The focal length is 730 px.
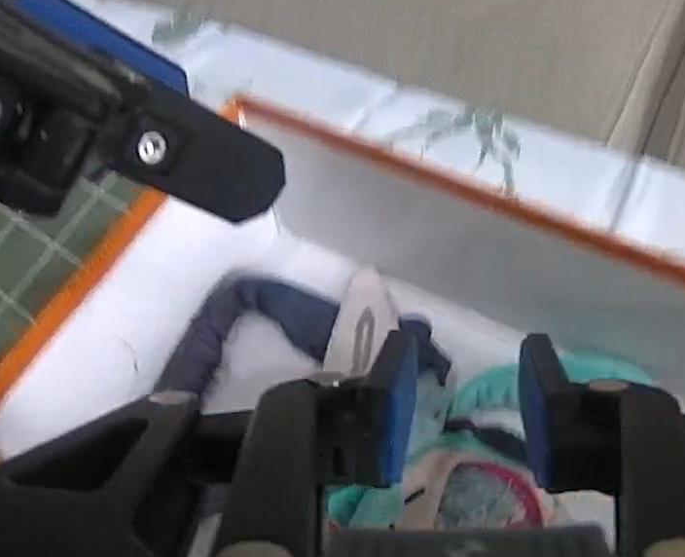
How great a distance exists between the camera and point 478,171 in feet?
1.46

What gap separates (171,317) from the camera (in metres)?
0.37

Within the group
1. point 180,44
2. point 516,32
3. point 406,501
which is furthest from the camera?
point 180,44

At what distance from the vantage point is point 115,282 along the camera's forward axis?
1.051 ft

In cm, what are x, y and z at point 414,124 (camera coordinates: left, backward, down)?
(-4.7, -47.6, -10.2)

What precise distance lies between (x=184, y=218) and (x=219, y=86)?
20.7cm

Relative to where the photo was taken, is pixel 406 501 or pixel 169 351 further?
pixel 169 351

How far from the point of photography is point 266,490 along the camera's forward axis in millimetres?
80

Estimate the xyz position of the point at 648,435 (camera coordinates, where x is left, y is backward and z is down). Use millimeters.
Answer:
(-38, -86, 21)

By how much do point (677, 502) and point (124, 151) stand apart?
0.09 meters

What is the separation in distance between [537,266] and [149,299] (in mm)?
184

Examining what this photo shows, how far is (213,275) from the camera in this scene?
0.39 meters

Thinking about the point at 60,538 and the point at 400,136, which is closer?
the point at 60,538

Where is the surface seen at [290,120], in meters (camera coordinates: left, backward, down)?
(0.025, -0.336, -0.073)

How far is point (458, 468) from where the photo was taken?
318 millimetres

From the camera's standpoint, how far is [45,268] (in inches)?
18.04

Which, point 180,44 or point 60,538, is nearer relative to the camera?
point 60,538

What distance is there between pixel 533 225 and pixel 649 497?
22.6 centimetres

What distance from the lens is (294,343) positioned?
0.39 metres

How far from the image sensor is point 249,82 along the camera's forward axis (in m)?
0.52

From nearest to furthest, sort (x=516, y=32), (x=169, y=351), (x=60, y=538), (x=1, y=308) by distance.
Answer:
(x=60, y=538) < (x=169, y=351) < (x=1, y=308) < (x=516, y=32)

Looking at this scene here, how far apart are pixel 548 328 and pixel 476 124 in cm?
18.0
